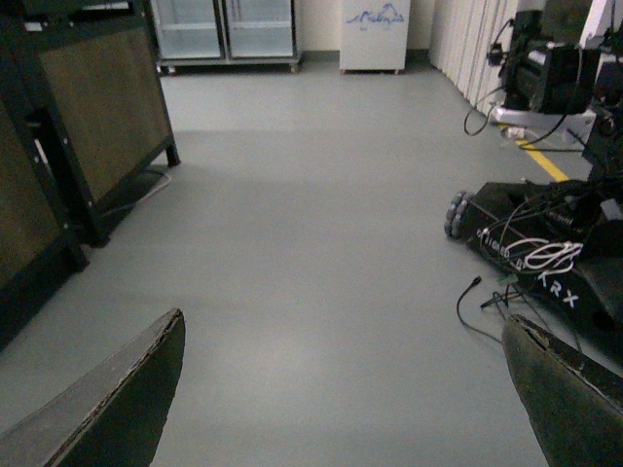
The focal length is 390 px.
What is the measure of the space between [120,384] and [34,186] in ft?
3.821

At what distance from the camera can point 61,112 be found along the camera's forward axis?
3.589 feet

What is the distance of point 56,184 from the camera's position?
1.137m

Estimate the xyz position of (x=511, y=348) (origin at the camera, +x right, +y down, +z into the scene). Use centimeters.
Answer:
(5.0, 2.8, 9.6)

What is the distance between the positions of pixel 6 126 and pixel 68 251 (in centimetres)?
35.5

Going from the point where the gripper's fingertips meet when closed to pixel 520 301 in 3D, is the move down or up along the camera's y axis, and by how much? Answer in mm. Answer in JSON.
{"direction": "down", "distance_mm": 135}

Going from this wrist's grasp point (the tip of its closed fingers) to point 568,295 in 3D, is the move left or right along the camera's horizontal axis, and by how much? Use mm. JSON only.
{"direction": "right", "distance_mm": 539}

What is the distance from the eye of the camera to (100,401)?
67 mm

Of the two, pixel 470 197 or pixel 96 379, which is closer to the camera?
pixel 96 379

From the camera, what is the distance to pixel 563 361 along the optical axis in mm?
79

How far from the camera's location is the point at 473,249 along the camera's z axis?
44.40 inches

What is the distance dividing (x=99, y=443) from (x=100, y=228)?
1.335 m

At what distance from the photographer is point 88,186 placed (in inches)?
46.96

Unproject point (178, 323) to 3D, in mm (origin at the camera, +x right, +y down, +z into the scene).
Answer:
(-33, 21, 94)

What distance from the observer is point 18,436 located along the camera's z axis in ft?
0.198

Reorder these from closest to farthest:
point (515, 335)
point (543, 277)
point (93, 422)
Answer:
point (93, 422) < point (515, 335) < point (543, 277)

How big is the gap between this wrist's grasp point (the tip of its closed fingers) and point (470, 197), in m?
1.095

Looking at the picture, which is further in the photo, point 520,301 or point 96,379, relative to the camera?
point 520,301

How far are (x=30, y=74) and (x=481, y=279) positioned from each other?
1301 mm

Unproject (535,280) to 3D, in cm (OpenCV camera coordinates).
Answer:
(51.3, 9.7, 88.2)

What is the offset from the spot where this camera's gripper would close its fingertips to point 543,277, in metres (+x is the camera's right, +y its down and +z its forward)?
(0.510, 0.066, 0.760)

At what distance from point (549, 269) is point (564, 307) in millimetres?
87

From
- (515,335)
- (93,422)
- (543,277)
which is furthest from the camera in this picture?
(543,277)

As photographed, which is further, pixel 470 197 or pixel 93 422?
pixel 470 197

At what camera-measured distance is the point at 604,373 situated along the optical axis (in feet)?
0.247

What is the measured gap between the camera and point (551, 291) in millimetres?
849
